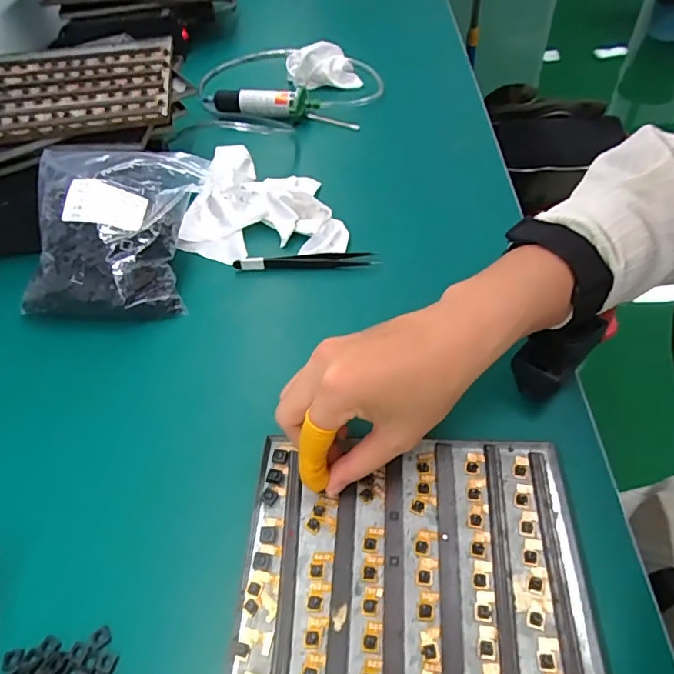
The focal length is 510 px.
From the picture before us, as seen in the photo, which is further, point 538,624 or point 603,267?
point 603,267

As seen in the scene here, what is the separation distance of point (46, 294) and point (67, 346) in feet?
0.145

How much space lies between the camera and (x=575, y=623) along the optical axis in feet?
0.839

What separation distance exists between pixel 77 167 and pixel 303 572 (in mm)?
374

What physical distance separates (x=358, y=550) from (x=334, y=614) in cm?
3.5

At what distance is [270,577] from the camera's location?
28.1 centimetres

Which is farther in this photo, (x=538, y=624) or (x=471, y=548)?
(x=471, y=548)

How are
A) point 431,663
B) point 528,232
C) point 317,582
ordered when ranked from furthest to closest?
point 528,232, point 317,582, point 431,663

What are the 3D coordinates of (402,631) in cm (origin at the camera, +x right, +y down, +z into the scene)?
(3.4, 15.0, 26.0)

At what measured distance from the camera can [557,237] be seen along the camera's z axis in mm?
299

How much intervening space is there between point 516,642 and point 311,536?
4.61 inches

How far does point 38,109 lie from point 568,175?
0.831 meters

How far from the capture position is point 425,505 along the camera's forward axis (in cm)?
29.9

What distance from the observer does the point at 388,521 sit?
0.968ft

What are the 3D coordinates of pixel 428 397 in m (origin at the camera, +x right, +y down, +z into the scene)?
(0.048, 0.032, 0.268)

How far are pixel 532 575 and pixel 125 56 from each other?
598mm

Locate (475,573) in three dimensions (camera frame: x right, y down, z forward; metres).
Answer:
(0.074, 0.127, 0.274)

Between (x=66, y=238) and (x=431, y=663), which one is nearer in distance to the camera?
(x=431, y=663)

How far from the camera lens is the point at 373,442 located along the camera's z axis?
0.283 meters

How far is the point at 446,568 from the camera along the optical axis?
0.912 feet

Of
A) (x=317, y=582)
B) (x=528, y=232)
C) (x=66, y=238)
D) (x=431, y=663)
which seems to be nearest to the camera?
(x=431, y=663)

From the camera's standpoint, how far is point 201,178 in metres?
0.462

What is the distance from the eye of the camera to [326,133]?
2.048 feet
